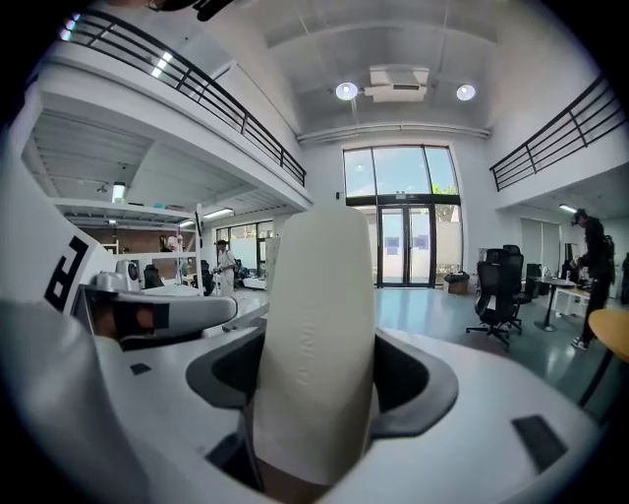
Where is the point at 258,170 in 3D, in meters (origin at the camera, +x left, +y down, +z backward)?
(1.027, -1.464, -2.288)

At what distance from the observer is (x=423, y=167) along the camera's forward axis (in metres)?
3.735

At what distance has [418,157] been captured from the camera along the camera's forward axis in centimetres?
375.7

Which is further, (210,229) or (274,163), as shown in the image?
(210,229)

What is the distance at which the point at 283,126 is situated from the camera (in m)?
3.475

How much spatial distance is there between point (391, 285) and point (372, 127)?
4.902 m

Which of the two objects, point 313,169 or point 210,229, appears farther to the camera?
point 210,229

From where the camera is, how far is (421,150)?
369.0 cm

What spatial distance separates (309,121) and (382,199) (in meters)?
3.802

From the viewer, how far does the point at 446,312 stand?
2.245 metres

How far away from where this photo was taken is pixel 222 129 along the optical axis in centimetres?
141.2

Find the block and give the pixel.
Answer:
(314,334)

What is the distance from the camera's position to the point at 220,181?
2.668 meters

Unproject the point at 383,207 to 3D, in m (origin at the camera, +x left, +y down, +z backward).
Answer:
(-2.021, -1.452, -4.208)

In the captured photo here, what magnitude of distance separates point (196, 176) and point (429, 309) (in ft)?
17.760

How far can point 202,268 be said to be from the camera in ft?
16.988

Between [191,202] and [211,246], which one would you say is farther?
[211,246]

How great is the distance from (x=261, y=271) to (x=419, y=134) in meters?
7.272
